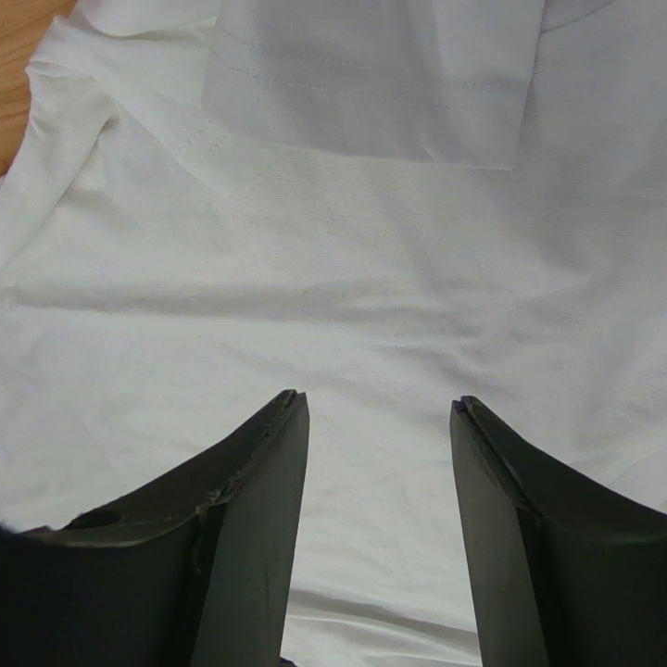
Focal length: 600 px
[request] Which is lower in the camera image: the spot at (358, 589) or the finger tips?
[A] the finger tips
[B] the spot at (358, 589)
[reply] [B] the spot at (358, 589)
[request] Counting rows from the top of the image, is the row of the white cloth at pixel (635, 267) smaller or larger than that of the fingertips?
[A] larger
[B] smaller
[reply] [B] smaller
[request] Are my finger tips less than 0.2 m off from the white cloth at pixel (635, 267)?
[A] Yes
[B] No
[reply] [A] Yes
